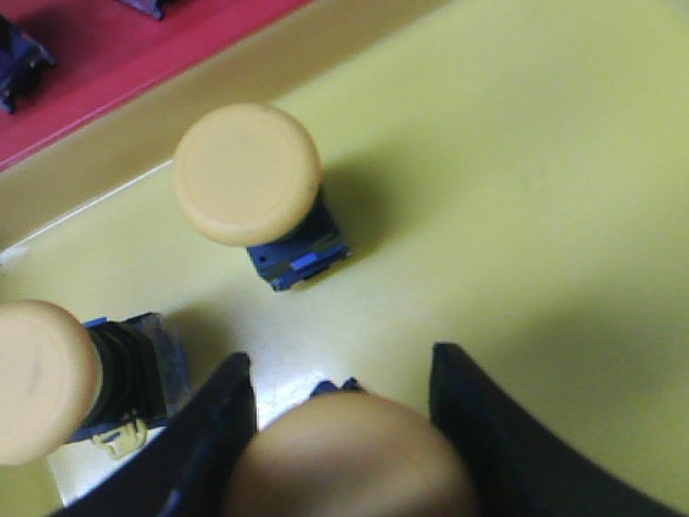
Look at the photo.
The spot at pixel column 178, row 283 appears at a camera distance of 22 centimetres.
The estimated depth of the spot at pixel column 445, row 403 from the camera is 10 centimetres.
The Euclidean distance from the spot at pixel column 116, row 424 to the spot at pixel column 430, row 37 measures 18 centimetres.
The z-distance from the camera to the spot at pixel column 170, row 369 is 20 centimetres.
